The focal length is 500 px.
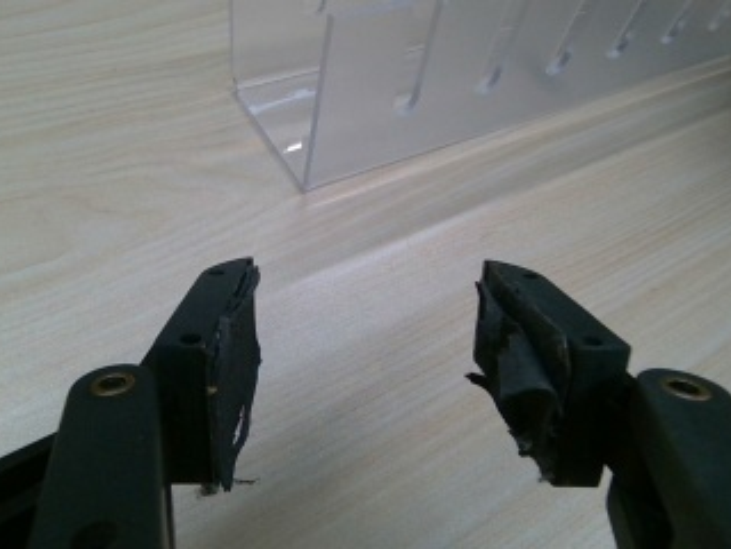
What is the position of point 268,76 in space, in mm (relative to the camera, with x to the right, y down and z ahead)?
(-42, -85, 211)

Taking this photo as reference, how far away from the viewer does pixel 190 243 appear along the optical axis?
162mm

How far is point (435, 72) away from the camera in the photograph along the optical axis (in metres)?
0.166

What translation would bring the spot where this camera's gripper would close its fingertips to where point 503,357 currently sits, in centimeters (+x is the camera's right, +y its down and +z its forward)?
(2.4, 0.7, -2.3)

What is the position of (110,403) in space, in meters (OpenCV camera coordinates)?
(-0.034, 0.017, 0.063)

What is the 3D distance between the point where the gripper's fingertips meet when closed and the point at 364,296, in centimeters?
5.0

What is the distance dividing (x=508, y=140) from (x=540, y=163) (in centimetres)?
1.7

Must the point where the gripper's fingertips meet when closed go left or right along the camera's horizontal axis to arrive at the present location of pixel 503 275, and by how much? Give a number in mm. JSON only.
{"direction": "right", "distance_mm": 26}

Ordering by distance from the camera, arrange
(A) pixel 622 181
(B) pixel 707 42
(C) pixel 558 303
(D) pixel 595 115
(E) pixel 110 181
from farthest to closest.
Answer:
(B) pixel 707 42 → (D) pixel 595 115 → (A) pixel 622 181 → (E) pixel 110 181 → (C) pixel 558 303

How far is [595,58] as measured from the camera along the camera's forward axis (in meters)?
0.220

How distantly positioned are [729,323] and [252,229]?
0.176m

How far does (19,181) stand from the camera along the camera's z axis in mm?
161

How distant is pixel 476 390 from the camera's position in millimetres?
153

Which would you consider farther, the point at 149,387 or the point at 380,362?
the point at 380,362

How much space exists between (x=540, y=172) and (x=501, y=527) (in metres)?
0.145

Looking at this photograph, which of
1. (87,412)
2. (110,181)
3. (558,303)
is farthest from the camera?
(110,181)

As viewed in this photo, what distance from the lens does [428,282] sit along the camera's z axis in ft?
0.567

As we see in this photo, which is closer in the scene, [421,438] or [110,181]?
[421,438]

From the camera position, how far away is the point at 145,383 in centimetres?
6.7

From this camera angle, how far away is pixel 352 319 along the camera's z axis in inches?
6.24

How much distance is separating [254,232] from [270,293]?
26 millimetres

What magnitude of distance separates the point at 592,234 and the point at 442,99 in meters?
0.081

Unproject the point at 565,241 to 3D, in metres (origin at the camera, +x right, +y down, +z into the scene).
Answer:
(0.077, -0.013, 0.198)

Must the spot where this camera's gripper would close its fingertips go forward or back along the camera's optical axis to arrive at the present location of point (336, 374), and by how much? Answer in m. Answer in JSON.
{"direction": "forward", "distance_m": 0.033}

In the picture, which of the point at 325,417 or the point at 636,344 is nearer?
the point at 325,417

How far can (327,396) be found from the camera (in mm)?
143

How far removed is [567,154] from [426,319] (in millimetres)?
118
